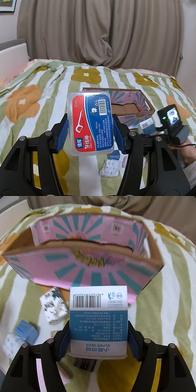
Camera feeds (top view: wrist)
[request] what depth is the striped flower blanket at column 23, row 105 at
[reply] The depth is 41.5 centimetres.
[request] Relative to the camera, is the spot at column 132, row 134 nearer than the spot at column 118, row 59?
[reply] yep
[request] Checking: how far is the spot at column 23, row 133 from my camera right now?
[reply] That's 30.7 centimetres.
[request] Estimate the distance between the camera and the spot at column 93, row 168.
[reply] 26.7 centimetres or so.
[request] Okay, the spot at column 32, row 119 versus the spot at column 20, row 84: which one's closer to the camera?
[reply] The spot at column 32, row 119 is the nearer one.
